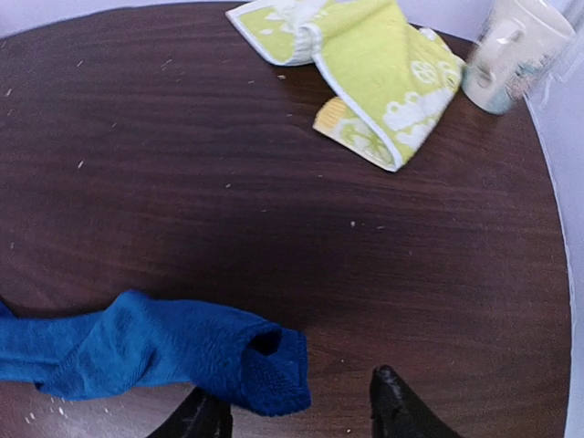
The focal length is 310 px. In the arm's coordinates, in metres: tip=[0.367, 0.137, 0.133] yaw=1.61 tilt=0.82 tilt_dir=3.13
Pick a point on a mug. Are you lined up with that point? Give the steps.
Mug: at (527, 32)
Spot straight below the gripper: (293, 362)
Offset right in the picture ≈ 0.215 m
Offset up in the picture ≈ 0.243 m
Picture right, in the arm's axes = (cos(yaw), sin(yaw)) = (cos(1.61), sin(1.61)) = (-0.039, 0.999)
Picture up, in the arm's axes = (-sin(yaw), cos(yaw)) = (-0.999, -0.039)
Move = offset right × picture right + offset up × picture up = 0.215 × (-0.039, 0.999) + 0.243 × (-0.999, -0.039) = (-0.251, 0.205) m
Target = tip + move = (0.367, 0.137) + (-0.251, 0.205) = (0.116, 0.342) m
Length of the move = √((-0.251)² + 0.205²) = 0.324 m
Lined up (within 0.02 m)? 0.324 ≥ 0.02, so no
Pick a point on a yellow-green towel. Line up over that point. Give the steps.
Yellow-green towel: at (392, 73)
Spot straight below the gripper: (293, 362)
Offset right in the picture ≈ 0.096 m
Offset up in the picture ≈ 0.241 m
Picture right, in the arm's axes = (cos(yaw), sin(yaw)) = (cos(1.61), sin(1.61)) = (-0.039, 0.999)
Picture up, in the arm's axes = (-sin(yaw), cos(yaw)) = (-0.999, -0.039)
Move = offset right × picture right + offset up × picture up = 0.096 × (-0.039, 0.999) + 0.241 × (-0.999, -0.039) = (-0.245, 0.087) m
Target = tip + move = (0.367, 0.137) + (-0.245, 0.087) = (0.122, 0.224) m
Length of the move = √((-0.245)² + 0.087²) = 0.260 m
Lined up to begin with (within 0.02 m)? 0.260 ≥ 0.02, so no
